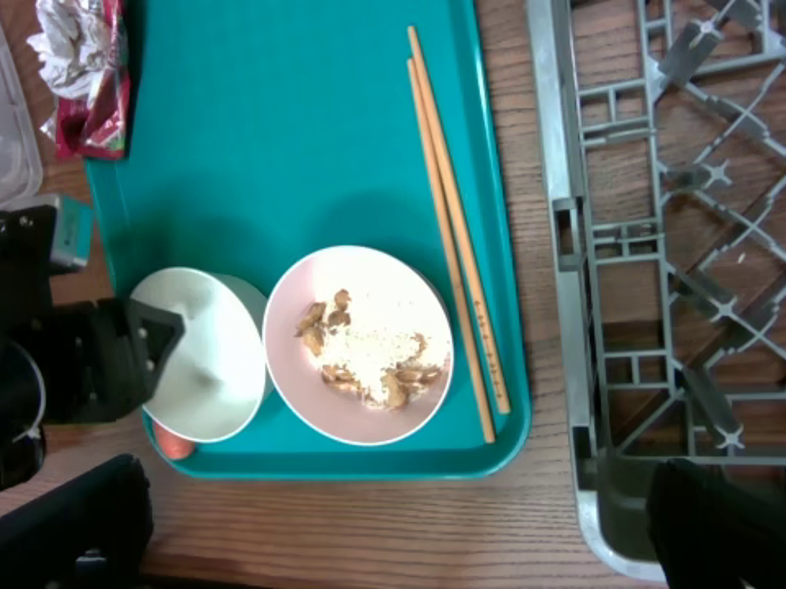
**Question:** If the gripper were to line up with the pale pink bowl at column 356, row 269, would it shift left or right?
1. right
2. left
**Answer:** 2

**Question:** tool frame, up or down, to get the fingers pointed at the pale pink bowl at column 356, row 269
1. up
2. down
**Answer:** 2

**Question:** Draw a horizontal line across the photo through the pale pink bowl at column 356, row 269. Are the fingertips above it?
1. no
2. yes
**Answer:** 1

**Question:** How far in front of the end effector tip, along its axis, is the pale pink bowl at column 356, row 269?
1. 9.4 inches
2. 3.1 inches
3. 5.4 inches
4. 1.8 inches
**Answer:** 1

